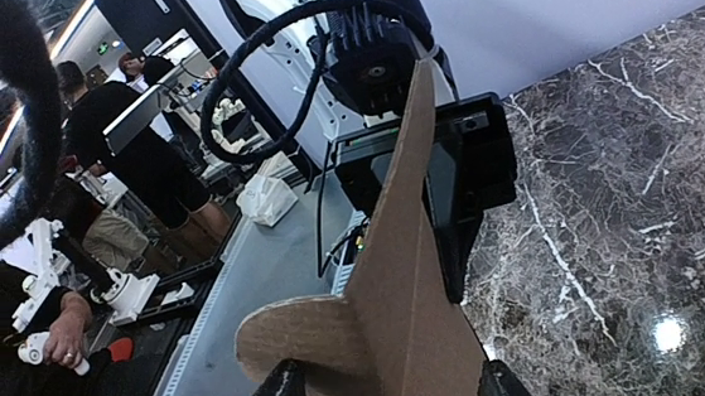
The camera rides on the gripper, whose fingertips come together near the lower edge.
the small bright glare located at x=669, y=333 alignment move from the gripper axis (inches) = right by 9.4, then down by 7.0
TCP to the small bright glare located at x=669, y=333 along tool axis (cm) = 14.7
